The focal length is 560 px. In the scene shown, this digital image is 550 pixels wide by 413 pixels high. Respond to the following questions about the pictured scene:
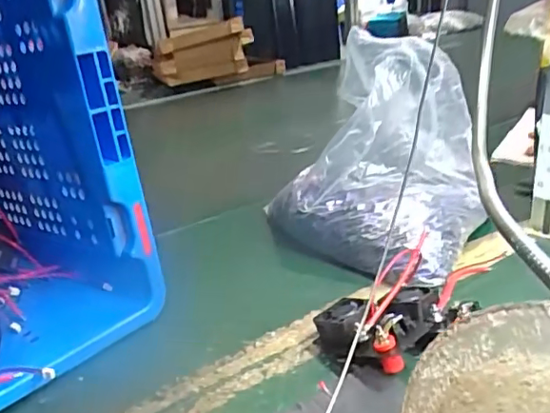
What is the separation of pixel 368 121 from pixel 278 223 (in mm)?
165

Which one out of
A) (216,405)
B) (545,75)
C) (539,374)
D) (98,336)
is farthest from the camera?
(545,75)

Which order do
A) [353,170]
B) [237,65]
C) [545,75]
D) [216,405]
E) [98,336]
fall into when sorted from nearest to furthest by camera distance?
[216,405] → [98,336] → [545,75] → [353,170] → [237,65]

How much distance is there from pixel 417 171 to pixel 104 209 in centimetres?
33.7

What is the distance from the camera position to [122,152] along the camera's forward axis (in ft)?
1.64

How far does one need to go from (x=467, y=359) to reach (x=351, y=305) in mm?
250

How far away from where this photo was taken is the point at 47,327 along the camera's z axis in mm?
520

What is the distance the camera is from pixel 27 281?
582 mm

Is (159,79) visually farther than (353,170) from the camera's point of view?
Yes

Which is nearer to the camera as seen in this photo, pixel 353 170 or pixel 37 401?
pixel 37 401

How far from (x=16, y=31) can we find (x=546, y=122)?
507mm

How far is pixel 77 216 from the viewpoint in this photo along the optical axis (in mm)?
538

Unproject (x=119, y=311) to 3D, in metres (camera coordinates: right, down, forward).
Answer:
(-0.142, 0.096, 0.516)

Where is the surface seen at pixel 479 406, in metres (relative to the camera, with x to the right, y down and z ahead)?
(0.090, 0.088, 0.248)

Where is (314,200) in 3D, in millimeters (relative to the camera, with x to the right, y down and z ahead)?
(43, -7, 612)

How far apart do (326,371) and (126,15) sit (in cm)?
188.5

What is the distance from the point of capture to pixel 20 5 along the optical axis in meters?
0.47

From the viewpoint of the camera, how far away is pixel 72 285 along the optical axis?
22.88 inches

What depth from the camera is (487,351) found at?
21.2 centimetres

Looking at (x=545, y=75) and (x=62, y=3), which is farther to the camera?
(x=545, y=75)

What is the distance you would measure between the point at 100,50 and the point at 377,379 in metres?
0.34

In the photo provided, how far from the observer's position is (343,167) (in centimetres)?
61.9

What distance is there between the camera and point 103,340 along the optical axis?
490mm
